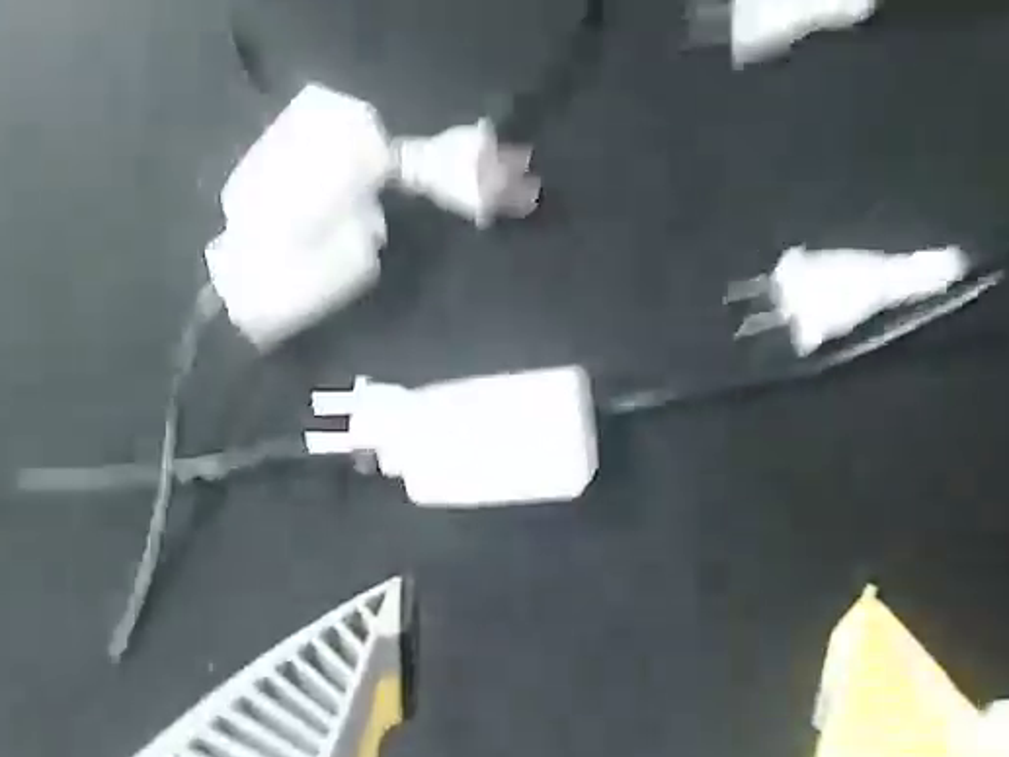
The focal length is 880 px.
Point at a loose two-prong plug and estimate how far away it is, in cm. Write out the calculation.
Position in the image: (859, 287)
Opposite edges: (829, 248), (864, 325)
Apparent size = √((864 - 829)² + (325 - 248)²) = 85 px
Actual size ≈ 2.3 cm
Depth = focal length × actual size / apparent size = 880 × 2.3 / 85 = 23.8 cm
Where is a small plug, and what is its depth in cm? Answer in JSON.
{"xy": [463, 174], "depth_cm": 25.8}
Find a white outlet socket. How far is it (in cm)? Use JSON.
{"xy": [299, 213], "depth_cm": 25.5}
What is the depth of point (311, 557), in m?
0.242
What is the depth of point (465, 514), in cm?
23.3
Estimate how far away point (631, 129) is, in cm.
25.8
